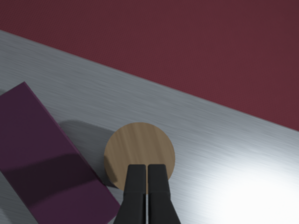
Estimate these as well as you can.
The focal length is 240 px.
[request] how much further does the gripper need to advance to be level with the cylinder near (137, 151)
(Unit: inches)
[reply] roughly 1.1 inches
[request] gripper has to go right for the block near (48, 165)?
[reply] no
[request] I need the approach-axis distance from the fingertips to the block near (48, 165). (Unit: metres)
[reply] roughly 0.027 metres
